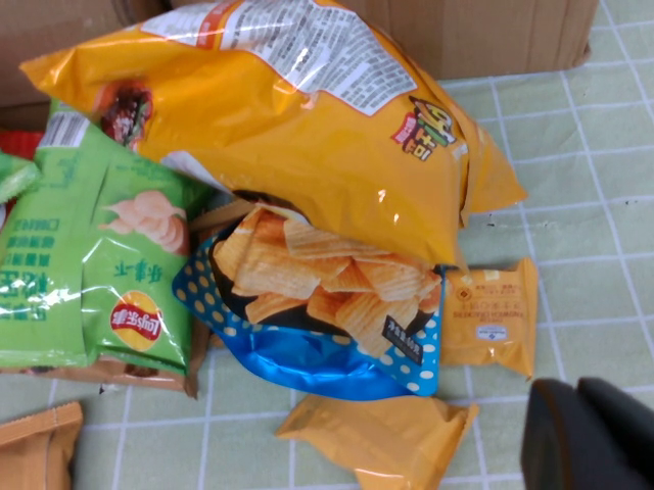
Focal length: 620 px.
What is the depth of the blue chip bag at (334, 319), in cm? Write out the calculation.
True span ≈ 13.1 cm
Opposite edges: (186, 266), (438, 357)
Span in pixels = √((438 − 186)² + (357 − 266)²) = 268 px
Distance from the camera = focal length × true span ÷ span in pixels = 620 × 13.1 ÷ 268 = 30.3 cm
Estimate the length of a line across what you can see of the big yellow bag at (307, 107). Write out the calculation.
True span ≈ 23.5 cm
Opposite edges: (121, 31), (525, 196)
Span in pixels = √((525 − 121)² + (196 − 31)²) = 436 px
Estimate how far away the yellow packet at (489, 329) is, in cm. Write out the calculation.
True span ≈ 5.1 cm
Opposite edges: (487, 364), (493, 269)
Span in pixels = √((493 − 487)² + (364 − 269)²) = 95 px
Distance from the camera = focal length × true span ÷ span in pixels = 620 × 5.1 ÷ 95 = 33.3 cm
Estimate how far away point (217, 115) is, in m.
0.293
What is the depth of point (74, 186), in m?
0.340
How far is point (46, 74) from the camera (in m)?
0.274
